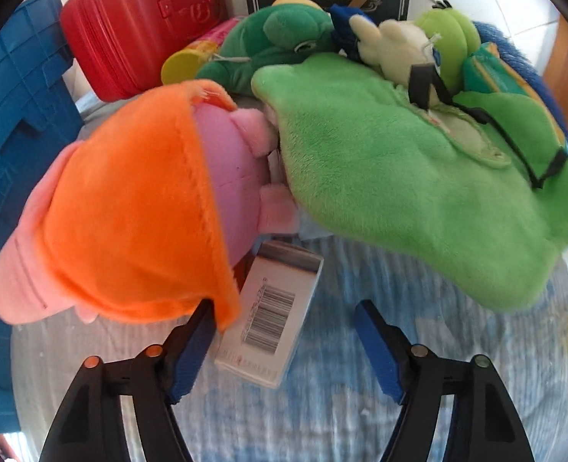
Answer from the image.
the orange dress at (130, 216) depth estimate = 0.053 meters.
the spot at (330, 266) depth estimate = 0.130 meters.
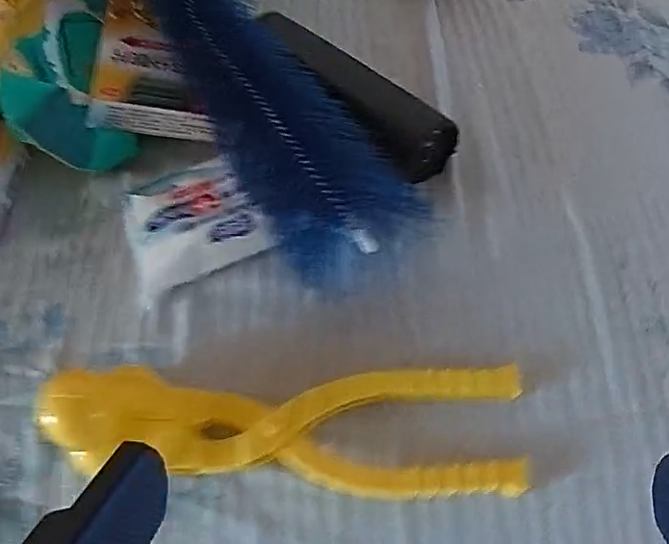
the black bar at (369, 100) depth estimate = 0.286 meters.
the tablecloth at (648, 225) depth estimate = 0.266 meters.
